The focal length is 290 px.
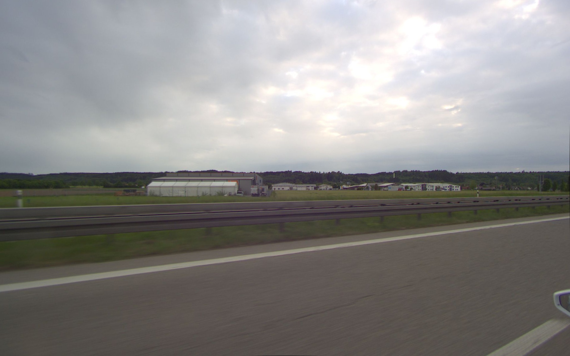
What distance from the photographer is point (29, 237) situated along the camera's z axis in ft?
16.5

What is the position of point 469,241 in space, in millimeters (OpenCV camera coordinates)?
(4732, 1529, 7600)

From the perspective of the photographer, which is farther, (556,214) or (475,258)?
(556,214)

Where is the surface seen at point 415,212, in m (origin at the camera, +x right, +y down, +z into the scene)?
(4.58, 1.10, 10.43)

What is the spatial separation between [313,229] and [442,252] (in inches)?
125

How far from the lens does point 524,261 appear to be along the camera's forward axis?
5679mm

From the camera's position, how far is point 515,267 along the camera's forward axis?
5.27 m

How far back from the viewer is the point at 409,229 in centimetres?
929

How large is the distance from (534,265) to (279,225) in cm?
541

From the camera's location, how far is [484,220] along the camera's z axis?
39.0ft

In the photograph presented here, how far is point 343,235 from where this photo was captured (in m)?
7.99

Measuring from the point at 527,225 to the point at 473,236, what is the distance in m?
4.18

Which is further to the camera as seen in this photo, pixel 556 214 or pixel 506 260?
pixel 556 214

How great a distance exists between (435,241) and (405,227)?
6.50 ft

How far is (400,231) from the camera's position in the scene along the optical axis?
886cm

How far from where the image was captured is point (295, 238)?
290 inches

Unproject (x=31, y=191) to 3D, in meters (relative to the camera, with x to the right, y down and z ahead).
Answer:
(-69.21, 3.05, 79.13)

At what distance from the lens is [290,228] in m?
8.37

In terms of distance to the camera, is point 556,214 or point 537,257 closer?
point 537,257

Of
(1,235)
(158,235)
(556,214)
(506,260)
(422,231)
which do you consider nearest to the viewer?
(1,235)

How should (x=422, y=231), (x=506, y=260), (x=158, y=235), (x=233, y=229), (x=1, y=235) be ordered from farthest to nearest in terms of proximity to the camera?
1. (x=422, y=231)
2. (x=233, y=229)
3. (x=158, y=235)
4. (x=506, y=260)
5. (x=1, y=235)

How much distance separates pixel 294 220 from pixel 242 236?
1.45 metres

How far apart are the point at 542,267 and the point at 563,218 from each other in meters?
11.1
